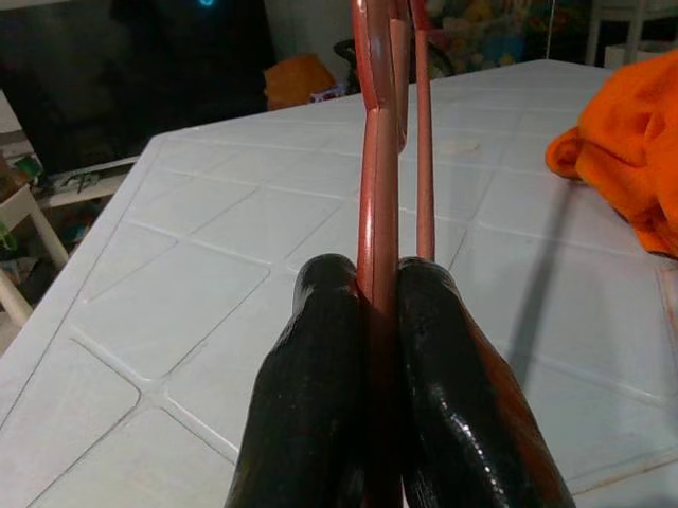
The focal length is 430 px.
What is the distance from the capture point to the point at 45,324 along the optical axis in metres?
0.281

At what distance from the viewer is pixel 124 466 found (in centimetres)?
17.7

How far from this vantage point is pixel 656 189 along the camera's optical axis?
244 millimetres

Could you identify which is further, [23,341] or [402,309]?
[23,341]

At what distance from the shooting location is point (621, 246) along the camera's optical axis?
0.879 feet

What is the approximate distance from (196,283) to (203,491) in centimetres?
16.2

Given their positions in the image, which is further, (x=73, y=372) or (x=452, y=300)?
(x=73, y=372)

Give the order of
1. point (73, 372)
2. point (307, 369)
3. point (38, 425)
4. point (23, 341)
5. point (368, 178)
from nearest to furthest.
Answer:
point (307, 369) → point (368, 178) → point (38, 425) → point (73, 372) → point (23, 341)

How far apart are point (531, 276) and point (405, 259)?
0.190 m

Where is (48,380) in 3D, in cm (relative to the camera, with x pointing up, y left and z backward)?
(-6.8, 16.1, -23.1)

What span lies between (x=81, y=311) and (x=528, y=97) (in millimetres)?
623

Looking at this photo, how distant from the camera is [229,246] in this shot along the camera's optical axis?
1.123ft

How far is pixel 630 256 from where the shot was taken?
10.10 inches

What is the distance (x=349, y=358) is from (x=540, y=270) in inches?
8.92

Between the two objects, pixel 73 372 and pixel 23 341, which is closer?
pixel 73 372

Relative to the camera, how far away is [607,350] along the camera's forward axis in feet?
0.643

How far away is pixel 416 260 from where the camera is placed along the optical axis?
0.290 ft

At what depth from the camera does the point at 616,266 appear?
25.0cm

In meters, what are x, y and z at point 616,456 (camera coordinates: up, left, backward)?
(-0.073, -0.098, -0.154)

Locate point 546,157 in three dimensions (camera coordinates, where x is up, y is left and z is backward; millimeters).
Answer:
(86, -179, -377)

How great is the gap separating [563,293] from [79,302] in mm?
313

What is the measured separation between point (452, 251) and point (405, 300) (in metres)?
0.220

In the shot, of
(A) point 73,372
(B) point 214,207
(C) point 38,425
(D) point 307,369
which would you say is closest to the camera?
(D) point 307,369
